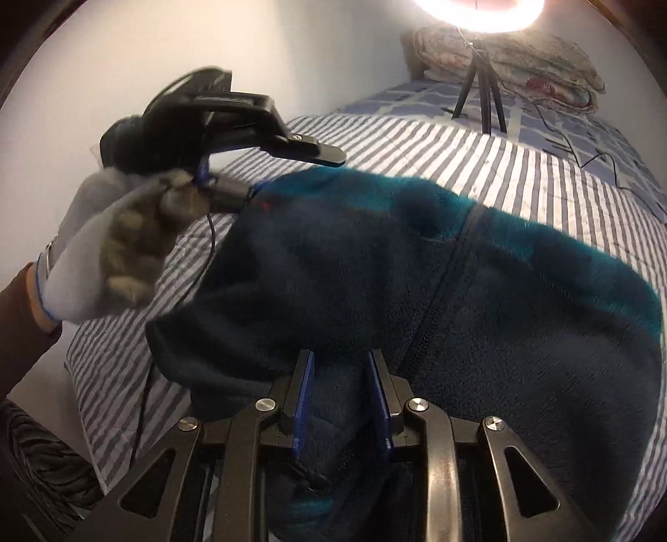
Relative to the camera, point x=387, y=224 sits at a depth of 14.3 cm.
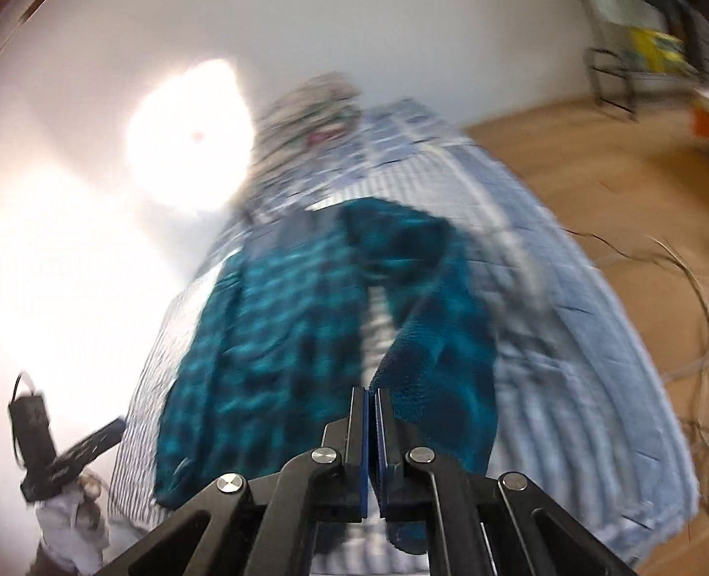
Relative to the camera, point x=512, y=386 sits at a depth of 22.1 cm.
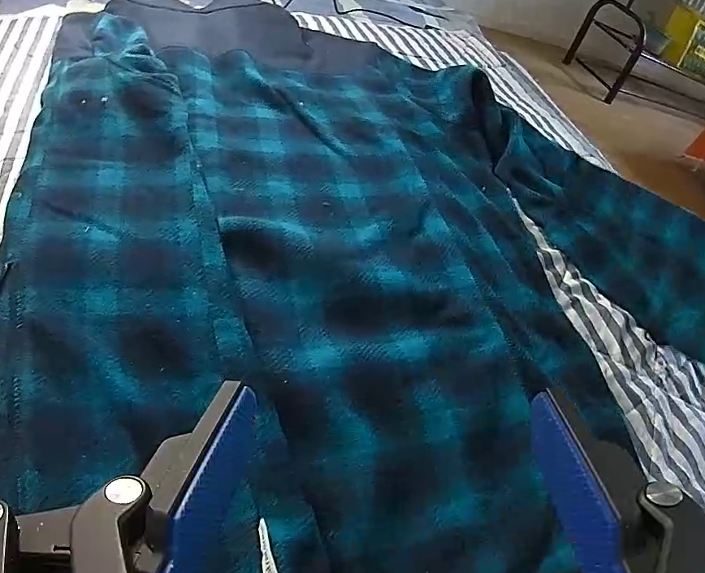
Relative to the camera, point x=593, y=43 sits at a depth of 206.4 cm.
